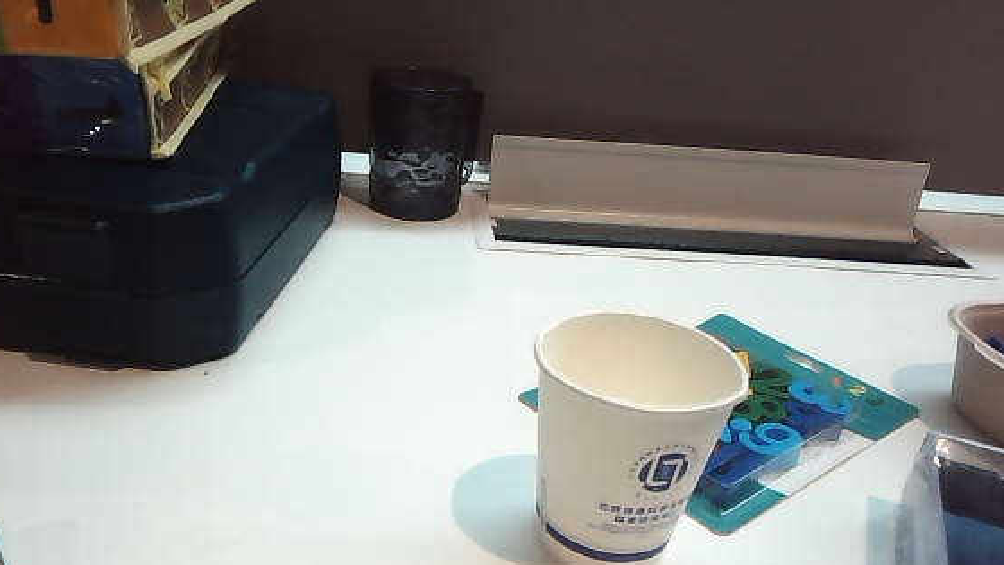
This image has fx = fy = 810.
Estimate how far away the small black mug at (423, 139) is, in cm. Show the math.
True span ≈ 11.5 cm
Edge pixels: (422, 220), (425, 69)
Apparent span = sqrt((425 - 422)^2 + (220 - 69)^2) = 151 px
Distance = focal length * true span / apparent span = 810 * 11.5 / 151 = 61.7 cm
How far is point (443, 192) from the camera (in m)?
0.64
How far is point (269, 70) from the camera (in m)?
0.66
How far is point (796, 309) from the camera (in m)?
0.55
